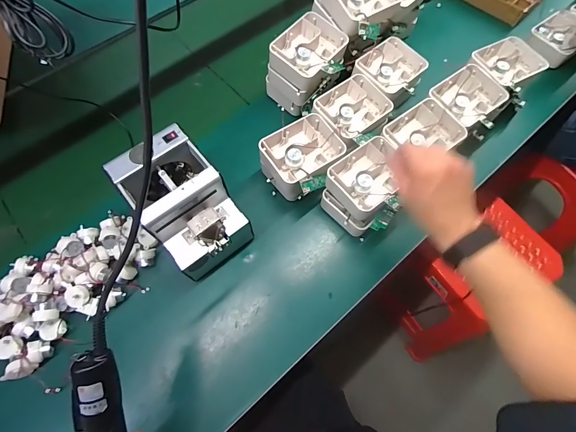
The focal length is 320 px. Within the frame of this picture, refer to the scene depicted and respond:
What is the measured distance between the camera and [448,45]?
0.794m

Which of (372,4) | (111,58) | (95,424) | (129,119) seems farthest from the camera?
(111,58)

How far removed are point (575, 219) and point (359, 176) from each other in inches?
33.67

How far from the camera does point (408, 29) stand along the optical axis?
0.709 m

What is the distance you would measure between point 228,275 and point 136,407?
0.761 feet

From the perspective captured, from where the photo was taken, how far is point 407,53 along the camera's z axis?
643 millimetres

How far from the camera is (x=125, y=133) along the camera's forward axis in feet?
2.205

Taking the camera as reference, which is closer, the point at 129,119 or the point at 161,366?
the point at 161,366

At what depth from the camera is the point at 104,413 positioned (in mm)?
317

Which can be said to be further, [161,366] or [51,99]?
[51,99]

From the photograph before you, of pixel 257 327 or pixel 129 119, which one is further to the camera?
pixel 129 119

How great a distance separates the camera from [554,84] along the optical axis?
71.6cm

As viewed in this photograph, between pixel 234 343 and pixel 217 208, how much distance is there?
21.5 centimetres

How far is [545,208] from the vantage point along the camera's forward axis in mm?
1293

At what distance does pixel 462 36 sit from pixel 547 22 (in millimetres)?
170

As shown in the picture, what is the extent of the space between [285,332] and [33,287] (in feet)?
1.281

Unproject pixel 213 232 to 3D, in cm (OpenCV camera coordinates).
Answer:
(-11.3, 2.5, 47.7)

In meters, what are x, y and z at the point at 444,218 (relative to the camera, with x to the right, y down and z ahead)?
(0.185, 0.003, 0.374)

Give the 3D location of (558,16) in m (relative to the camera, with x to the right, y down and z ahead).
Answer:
(0.619, -0.457, 0.726)

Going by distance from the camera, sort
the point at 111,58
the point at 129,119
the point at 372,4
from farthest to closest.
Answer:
1. the point at 111,58
2. the point at 129,119
3. the point at 372,4

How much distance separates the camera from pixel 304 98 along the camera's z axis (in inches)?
23.69

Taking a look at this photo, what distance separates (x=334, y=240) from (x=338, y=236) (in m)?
0.011

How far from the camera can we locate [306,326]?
51.7 centimetres
